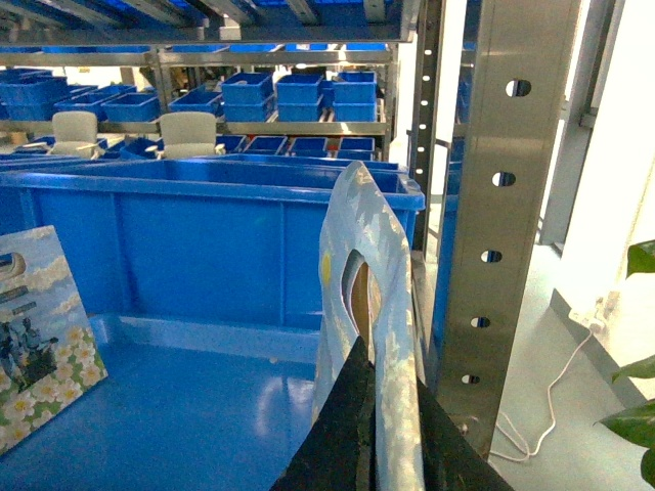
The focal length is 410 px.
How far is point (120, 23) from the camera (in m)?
0.897
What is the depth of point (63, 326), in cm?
36.5
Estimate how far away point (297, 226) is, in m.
0.421
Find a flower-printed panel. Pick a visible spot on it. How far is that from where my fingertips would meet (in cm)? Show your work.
Where the fingertips would meet: pixel (373, 347), depth ~ 10.1 cm
Flower-printed panel: pixel (41, 343), depth ~ 34.5 cm
Forward = object depth - fingertip depth = 34.5 - 10.1 = 24.4 cm
Right of the fingertips ~ -25.7 cm
Down from the fingertips ~ 5.2 cm
Straight-line distance = sqrt(forward**2 + right**2 + down**2) = sqrt(24.4**2 + (-25.7)**2 + 5.2**2) = 35.8 cm
